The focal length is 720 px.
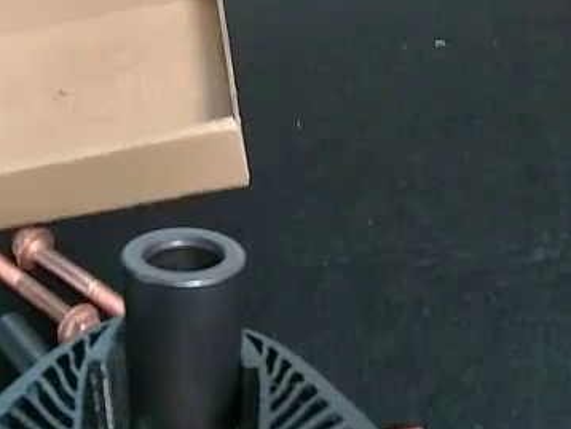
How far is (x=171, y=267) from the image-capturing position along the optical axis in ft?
0.404

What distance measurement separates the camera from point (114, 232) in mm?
330

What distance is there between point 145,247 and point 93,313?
0.615 feet

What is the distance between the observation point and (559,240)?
0.315 metres

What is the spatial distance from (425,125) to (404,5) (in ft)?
0.292

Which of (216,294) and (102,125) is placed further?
(102,125)

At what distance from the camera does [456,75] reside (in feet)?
1.230

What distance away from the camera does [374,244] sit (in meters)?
0.318

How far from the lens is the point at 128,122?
36.6 centimetres

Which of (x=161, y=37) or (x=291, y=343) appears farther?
(x=161, y=37)

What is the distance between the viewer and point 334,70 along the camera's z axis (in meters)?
0.384

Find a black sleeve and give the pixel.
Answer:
[179,377]

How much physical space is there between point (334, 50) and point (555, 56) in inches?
4.23

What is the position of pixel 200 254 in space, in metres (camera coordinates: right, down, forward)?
(-0.015, 0.007, 0.123)

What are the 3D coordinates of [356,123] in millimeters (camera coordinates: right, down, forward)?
(34, -44, 361)

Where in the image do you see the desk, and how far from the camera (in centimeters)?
(458, 177), 33.7 centimeters

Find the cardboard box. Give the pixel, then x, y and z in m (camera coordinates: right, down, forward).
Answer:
(75, 185), at (-0.092, -0.013, 0.312)

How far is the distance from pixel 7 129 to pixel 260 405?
303mm

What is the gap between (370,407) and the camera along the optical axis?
0.276m

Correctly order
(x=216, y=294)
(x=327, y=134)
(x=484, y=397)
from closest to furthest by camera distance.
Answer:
(x=216, y=294), (x=484, y=397), (x=327, y=134)
